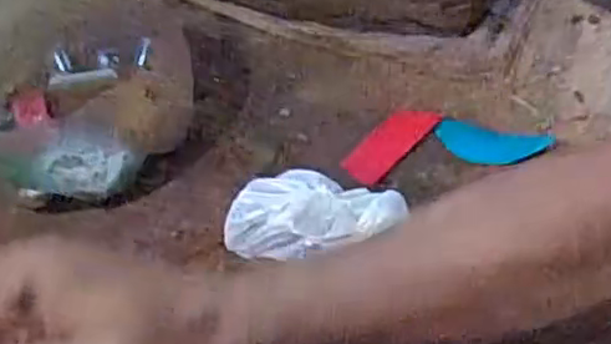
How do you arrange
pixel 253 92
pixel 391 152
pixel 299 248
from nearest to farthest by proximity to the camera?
pixel 299 248 → pixel 391 152 → pixel 253 92

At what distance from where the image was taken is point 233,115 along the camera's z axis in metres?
0.818

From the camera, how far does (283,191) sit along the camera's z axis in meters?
0.671

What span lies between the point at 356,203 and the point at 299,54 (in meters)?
0.279

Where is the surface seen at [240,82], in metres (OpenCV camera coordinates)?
(-0.070, -0.100, 0.862)

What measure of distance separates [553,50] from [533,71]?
37 mm

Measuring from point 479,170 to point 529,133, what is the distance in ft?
0.209

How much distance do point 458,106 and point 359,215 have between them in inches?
8.17

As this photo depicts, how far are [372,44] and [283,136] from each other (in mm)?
154

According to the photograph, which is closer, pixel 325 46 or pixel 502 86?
pixel 502 86

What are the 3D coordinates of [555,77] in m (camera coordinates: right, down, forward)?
(0.263, -0.099, 0.777)

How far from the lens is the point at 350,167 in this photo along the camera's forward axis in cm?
75.8

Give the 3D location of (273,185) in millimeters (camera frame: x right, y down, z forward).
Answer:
(-27, 11, 687)

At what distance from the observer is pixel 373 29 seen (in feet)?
2.909

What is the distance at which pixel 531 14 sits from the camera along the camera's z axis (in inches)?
33.41

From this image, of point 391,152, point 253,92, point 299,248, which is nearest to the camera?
point 299,248

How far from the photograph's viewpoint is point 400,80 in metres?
0.813

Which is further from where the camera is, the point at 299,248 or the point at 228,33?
the point at 228,33

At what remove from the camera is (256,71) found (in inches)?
34.06

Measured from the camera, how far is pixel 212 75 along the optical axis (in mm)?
874

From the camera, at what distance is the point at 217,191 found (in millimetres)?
761

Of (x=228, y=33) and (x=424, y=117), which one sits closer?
(x=424, y=117)

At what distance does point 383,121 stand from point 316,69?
116 millimetres
